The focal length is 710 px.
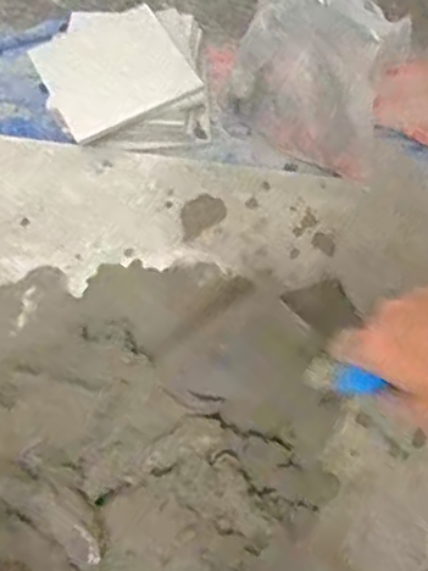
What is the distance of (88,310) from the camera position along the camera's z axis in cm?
72.1

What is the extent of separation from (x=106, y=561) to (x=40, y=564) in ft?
0.15

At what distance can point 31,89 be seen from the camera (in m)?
0.88

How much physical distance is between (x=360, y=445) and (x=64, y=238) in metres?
0.37

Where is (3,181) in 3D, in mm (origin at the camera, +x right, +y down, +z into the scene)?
(-229, -118, 811)

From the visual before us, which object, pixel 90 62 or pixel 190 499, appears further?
pixel 90 62

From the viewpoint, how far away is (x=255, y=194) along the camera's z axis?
0.78 metres

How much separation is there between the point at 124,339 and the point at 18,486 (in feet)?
0.49

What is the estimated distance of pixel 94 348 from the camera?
0.68 m

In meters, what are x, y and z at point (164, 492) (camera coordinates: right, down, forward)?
(-0.036, 0.159, 0.597)

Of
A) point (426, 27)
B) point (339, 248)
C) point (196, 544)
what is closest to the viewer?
point (196, 544)

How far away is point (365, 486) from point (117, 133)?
47.0 cm

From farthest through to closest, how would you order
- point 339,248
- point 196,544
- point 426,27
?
1. point 426,27
2. point 339,248
3. point 196,544

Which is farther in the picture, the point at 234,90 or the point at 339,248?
the point at 234,90

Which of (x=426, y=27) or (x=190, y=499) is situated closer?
(x=190, y=499)

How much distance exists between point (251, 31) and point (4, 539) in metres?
0.56

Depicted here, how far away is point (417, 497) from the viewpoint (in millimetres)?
644

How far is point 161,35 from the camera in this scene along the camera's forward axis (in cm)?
79.0

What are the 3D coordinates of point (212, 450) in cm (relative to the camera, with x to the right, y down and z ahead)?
(0.2, 13.3, 61.3)

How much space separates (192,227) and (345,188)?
17.8cm

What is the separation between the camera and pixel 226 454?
618 mm

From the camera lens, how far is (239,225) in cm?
77.1

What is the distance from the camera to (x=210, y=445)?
2.018 ft
